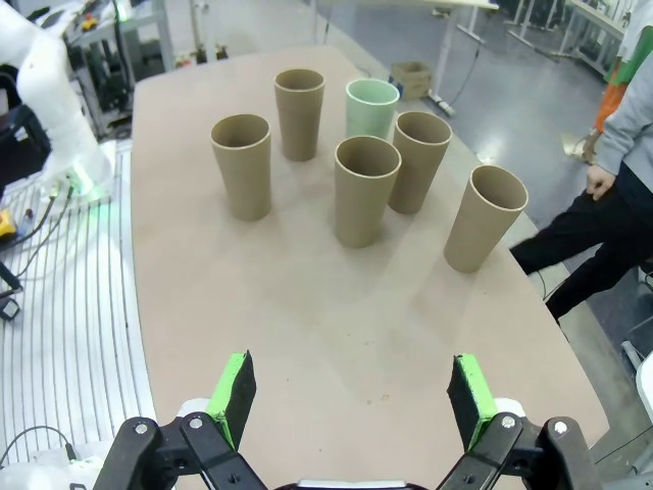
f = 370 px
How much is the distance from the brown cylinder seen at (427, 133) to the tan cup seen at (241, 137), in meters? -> 0.292 meters
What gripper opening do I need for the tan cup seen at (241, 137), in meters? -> 0.073 meters
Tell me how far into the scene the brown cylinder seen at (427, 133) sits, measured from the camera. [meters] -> 0.546 meters
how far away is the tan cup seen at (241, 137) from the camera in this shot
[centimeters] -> 53.7 centimeters
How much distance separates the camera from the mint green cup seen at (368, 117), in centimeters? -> 55.9 centimeters
